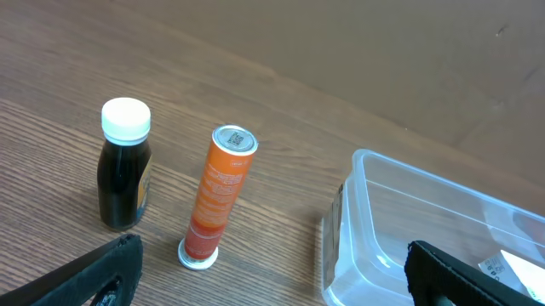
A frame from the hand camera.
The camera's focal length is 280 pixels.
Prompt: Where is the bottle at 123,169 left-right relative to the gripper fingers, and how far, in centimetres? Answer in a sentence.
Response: Laterally, the bottle at 123,169 lies away from the gripper tips by 10.4 cm to the left.

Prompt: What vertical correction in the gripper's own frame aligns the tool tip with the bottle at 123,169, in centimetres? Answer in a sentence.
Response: The up/down offset of the bottle at 123,169 from the tool axis, in the gripper's own frame, is 2.2 cm down.

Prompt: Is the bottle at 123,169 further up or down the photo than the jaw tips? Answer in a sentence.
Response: The bottle at 123,169 is further up in the photo.

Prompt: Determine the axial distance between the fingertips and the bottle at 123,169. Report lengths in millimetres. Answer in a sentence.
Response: Ignoring sideways offset, the bottle at 123,169 is ahead of the fingertips along the gripper's axis by 96 mm.

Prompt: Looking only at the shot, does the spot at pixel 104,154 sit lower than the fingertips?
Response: No.

